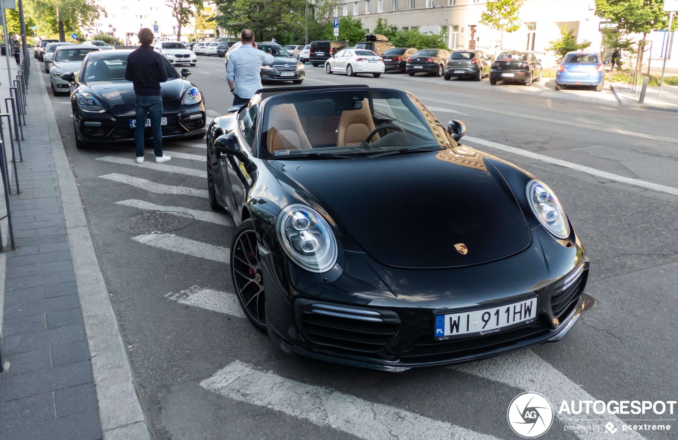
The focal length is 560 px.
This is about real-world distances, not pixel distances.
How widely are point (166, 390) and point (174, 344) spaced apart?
0.47 metres

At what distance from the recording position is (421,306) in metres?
2.53

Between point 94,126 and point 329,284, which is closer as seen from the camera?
point 329,284

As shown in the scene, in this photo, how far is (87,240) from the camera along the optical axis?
16.0ft

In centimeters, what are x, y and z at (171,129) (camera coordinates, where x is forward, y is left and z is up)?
(899, 269, 146)

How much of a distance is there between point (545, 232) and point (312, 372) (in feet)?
4.82

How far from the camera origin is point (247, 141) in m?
4.12

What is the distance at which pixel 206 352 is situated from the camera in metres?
3.23

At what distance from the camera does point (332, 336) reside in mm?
2643

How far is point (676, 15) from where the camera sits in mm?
22312

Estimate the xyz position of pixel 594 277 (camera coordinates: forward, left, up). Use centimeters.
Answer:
(415, -190, -42)

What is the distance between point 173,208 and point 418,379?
394cm

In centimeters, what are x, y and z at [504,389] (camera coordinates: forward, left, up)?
(282, -83, -85)

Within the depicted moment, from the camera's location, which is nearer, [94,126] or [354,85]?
[354,85]

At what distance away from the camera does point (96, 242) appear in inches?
198

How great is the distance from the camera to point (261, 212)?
3113 mm

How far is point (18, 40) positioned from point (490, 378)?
156 ft

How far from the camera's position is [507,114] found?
13.9 metres

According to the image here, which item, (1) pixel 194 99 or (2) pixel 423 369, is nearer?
(2) pixel 423 369

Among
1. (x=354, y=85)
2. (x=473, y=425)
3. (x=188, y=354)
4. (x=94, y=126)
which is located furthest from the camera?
(x=94, y=126)

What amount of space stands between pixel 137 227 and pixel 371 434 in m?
3.70

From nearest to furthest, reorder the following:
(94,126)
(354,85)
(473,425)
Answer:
(473,425)
(354,85)
(94,126)

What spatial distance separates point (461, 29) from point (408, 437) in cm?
4736
